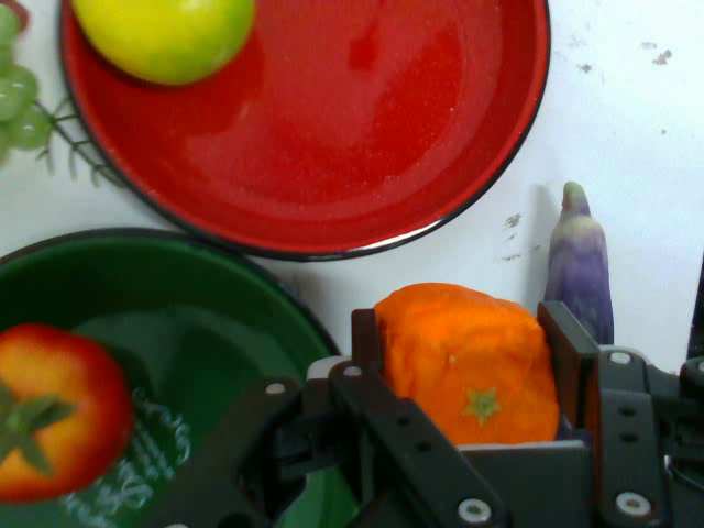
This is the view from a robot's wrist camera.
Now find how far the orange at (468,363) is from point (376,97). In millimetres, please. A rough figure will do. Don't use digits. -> two hundred twenty-five millimetres
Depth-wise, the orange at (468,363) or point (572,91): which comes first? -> the orange at (468,363)
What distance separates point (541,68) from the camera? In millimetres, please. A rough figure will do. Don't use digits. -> three hundred thirty-two millimetres
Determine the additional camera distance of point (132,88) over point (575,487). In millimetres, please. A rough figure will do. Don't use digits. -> two hundred thirty-five millimetres
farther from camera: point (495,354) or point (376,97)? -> point (376,97)
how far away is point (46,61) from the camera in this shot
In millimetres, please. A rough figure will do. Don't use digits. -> three hundred forty-four millimetres
